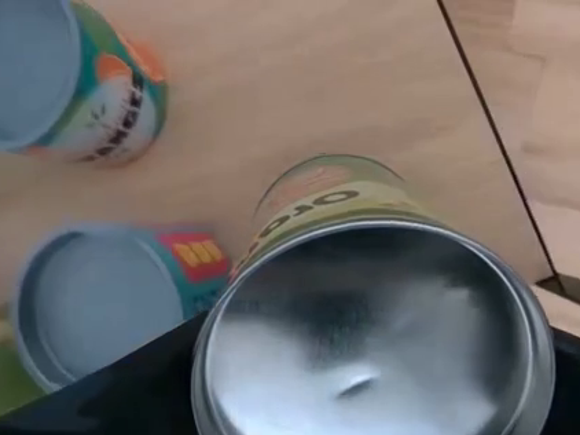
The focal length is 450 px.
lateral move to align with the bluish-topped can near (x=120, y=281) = Left 8.0 cm.
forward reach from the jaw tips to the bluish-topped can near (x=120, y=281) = 4.5 cm.
